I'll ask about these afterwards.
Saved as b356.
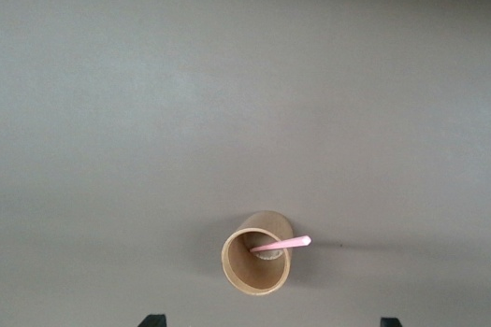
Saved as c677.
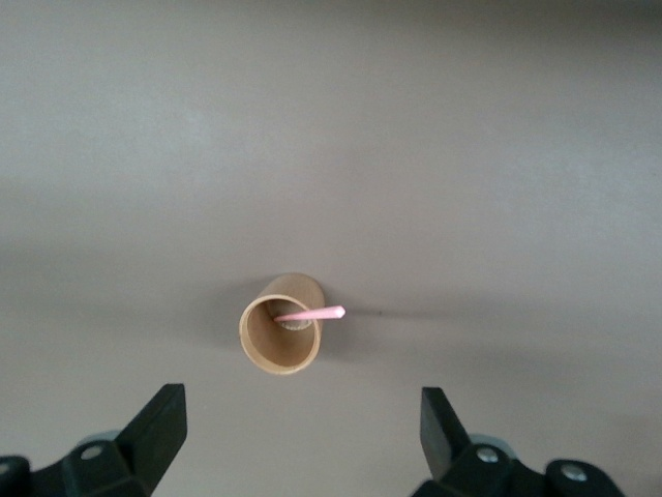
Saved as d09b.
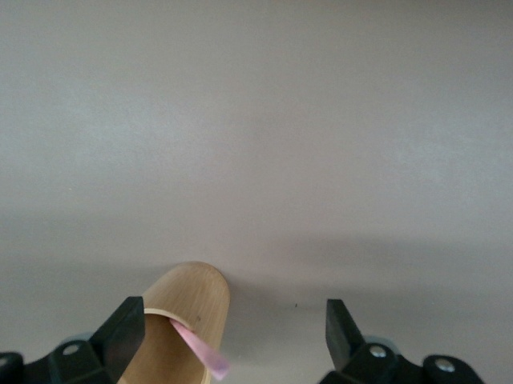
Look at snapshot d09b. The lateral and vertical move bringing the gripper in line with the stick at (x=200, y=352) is 1 in to the left and 2 in down.
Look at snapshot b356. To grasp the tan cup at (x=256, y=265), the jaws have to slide left.
